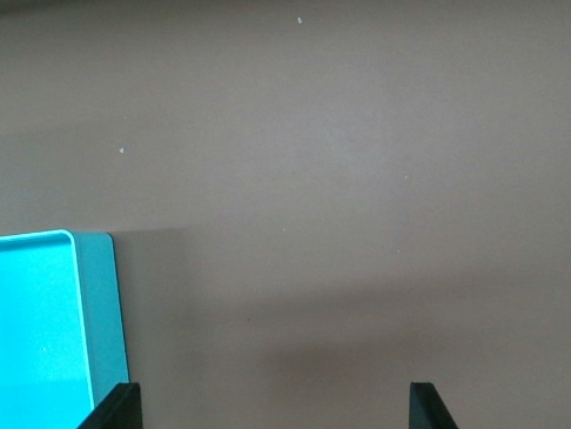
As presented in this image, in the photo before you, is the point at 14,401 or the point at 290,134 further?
the point at 14,401

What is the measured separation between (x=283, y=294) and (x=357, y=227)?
0.128 metres

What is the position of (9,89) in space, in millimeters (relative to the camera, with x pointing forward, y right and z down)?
(624, -369, -167)

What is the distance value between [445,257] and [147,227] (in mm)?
387

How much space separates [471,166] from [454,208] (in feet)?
0.185

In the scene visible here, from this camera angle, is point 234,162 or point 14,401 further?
point 14,401

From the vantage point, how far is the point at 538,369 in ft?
1.808

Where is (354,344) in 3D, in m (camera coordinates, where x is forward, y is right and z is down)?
(0.579, 0.089, 0.167)

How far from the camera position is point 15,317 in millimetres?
629

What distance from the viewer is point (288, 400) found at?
0.592 m

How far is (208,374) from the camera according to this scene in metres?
0.604

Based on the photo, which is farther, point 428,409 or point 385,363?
point 385,363

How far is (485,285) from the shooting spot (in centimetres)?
55.6

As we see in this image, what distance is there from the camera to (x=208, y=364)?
1.979 feet

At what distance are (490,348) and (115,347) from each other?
475mm

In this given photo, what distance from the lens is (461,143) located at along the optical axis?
55.4cm

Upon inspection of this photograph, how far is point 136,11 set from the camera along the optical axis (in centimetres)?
59.9

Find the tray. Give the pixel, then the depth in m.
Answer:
(98,307), 0.551 m
